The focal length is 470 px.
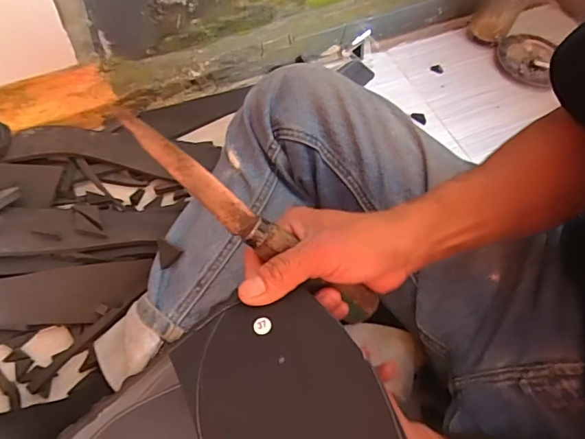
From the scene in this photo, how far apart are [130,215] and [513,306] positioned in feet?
1.360

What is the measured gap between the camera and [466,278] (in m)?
0.423

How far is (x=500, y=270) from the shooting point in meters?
0.417

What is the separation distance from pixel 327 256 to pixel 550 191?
194 millimetres

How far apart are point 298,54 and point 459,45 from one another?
0.284 meters

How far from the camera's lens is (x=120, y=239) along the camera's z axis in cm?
52.4

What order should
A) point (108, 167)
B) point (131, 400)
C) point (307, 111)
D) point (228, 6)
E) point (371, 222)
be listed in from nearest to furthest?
point (371, 222) → point (131, 400) → point (307, 111) → point (108, 167) → point (228, 6)

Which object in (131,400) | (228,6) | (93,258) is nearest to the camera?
(131,400)

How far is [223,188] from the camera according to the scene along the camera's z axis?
29.4 cm

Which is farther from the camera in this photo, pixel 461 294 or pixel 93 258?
pixel 93 258

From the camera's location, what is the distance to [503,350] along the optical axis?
0.396 metres

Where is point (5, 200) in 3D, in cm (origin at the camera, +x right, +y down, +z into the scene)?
(-31.5, -2.1, 51.5)

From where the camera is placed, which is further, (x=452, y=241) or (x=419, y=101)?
(x=419, y=101)

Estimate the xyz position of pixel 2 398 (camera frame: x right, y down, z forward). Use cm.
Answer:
(-28.7, 17.7, 46.4)

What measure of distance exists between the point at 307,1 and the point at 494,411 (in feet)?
1.964

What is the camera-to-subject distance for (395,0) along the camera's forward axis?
29.95 inches

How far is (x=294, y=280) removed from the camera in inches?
11.42

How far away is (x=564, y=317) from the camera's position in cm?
38.5

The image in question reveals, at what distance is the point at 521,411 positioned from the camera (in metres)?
0.374

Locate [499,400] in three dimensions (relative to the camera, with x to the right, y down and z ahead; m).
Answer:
(0.171, 0.150, 0.388)

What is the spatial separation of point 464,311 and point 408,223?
0.157 meters

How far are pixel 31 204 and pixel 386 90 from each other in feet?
1.686

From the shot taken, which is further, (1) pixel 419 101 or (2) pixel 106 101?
(1) pixel 419 101
